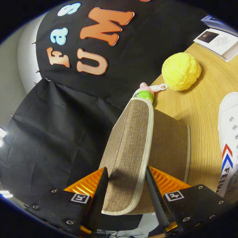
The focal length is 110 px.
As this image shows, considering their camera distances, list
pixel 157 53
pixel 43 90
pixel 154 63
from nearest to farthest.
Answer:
pixel 157 53, pixel 154 63, pixel 43 90

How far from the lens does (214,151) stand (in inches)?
5.79

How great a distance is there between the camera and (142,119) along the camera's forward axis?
16.7 centimetres

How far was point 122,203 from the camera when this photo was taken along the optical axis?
100mm

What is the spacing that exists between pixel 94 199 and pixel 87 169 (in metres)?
1.013

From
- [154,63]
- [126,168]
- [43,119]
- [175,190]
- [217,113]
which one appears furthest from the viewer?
[43,119]

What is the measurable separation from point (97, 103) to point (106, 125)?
0.995 feet

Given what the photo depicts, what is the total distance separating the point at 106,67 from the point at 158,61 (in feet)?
1.457

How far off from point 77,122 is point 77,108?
0.676ft

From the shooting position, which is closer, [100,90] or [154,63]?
[154,63]

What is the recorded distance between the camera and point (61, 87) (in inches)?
48.37

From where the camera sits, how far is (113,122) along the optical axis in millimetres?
1207

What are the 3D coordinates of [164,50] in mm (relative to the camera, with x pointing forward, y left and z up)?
(525, -286, 522)

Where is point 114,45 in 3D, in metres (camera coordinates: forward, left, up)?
(0.615, 0.044, 0.611)

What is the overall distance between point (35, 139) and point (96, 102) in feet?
2.819

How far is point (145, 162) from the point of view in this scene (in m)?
0.132

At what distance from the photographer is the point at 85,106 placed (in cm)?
119.7

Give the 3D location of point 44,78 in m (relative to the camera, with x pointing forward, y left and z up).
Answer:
(1.258, 1.141, 0.717)

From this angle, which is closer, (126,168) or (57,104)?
(126,168)

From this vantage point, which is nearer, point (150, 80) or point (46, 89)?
point (150, 80)

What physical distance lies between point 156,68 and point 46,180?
1503mm

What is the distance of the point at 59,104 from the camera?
3.700ft

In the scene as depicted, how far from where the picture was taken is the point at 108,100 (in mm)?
1250
